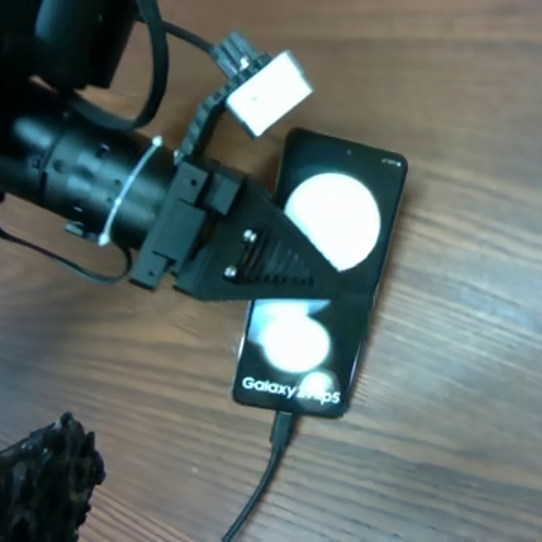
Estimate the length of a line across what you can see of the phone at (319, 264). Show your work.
Actual span ≈ 17.0 cm
Edges: (284, 409), (350, 142)
Apparent span = √((350 − 284)² + (409 − 142)²) = 275 px
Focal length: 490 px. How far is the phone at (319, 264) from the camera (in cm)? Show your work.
Distance = focal length × actual span / apparent span = 490 × 17.0 / 275 = 30.3 cm
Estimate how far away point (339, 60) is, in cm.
35.4
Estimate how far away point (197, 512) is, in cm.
31.7
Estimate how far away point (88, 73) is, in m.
0.22
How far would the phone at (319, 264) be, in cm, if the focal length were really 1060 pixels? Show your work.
Distance = focal length × actual span / apparent span = 1060 × 17.0 / 275 = 65.5 cm
